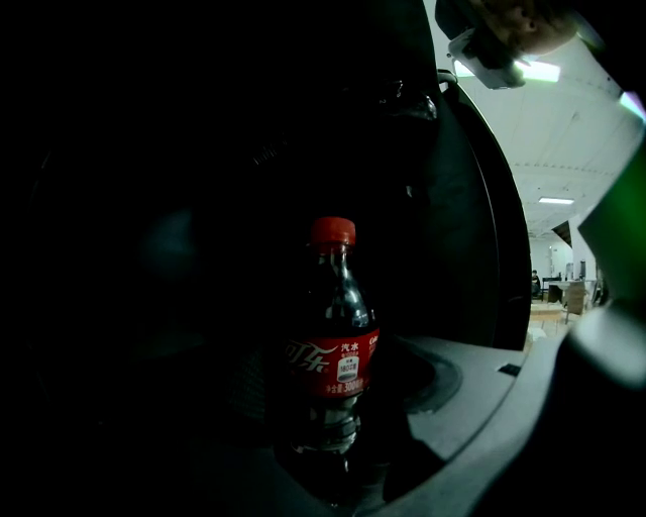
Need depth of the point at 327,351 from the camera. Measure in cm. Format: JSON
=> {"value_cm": 6.8}
